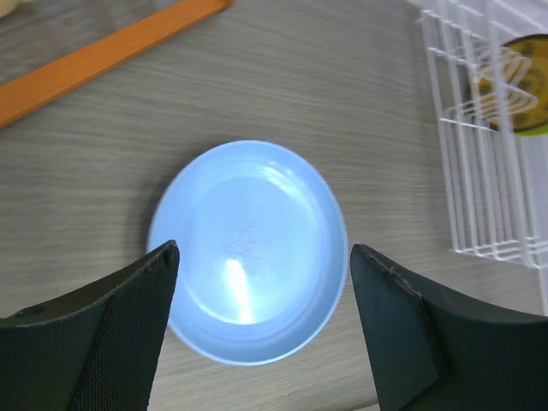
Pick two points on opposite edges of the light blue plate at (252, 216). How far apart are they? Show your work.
Real span ≈ 19.2 cm
Edge pixels: (219, 145), (280, 358)
Span in the image = √((280 - 219)² + (358 - 145)²) = 222 px
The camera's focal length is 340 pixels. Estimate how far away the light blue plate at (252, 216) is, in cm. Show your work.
Depth = focal length · real span / span in the image = 340 · 19.2 / 222 = 29.4 cm
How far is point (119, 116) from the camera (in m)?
0.275
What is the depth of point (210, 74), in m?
0.324
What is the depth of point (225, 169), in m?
0.305
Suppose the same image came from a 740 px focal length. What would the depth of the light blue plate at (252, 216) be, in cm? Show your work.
Depth = focal length · real span / span in the image = 740 · 19.2 / 222 = 64.0 cm
